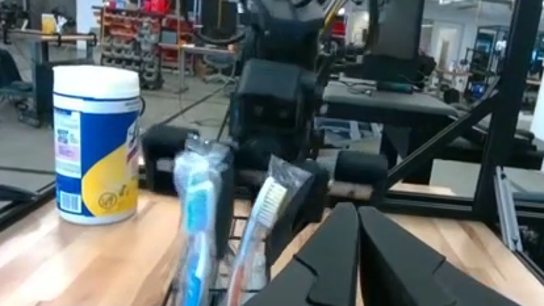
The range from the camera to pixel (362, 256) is 8.9 cm.
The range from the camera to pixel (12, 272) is 44.7 cm.
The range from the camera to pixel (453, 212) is 62.9 cm.
